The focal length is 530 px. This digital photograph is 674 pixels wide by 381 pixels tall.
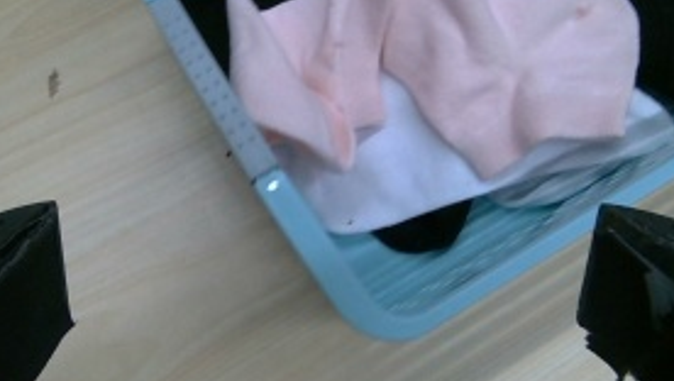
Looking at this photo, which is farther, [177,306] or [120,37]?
[120,37]

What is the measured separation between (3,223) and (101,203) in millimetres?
184

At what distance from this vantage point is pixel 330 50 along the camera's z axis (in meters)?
0.245

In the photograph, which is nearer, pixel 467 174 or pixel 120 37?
pixel 467 174

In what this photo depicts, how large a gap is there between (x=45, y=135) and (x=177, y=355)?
0.130 meters

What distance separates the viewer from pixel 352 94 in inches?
9.57

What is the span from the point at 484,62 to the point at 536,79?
0.022 metres

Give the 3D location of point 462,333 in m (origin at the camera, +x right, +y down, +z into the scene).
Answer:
(0.055, 0.064, 0.244)

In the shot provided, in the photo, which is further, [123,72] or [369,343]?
[123,72]

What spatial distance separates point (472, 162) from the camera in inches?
9.45

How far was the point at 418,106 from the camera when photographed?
0.819 ft

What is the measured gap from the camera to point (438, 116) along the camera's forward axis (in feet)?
0.803

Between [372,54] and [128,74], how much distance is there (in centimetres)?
12.7

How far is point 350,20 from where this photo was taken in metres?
0.243

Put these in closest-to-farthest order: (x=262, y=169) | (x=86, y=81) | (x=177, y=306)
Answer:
1. (x=262, y=169)
2. (x=177, y=306)
3. (x=86, y=81)

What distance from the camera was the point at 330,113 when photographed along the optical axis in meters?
0.233

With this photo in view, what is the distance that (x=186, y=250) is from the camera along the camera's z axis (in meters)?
0.243

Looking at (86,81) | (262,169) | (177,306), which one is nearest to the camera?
(262,169)

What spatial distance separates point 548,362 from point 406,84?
5.46 inches

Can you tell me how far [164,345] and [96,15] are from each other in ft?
0.590

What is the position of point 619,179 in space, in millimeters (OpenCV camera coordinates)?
(103, -4, 208)

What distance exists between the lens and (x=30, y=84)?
0.262m

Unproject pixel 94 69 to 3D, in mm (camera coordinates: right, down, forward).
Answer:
(-128, -64, 267)
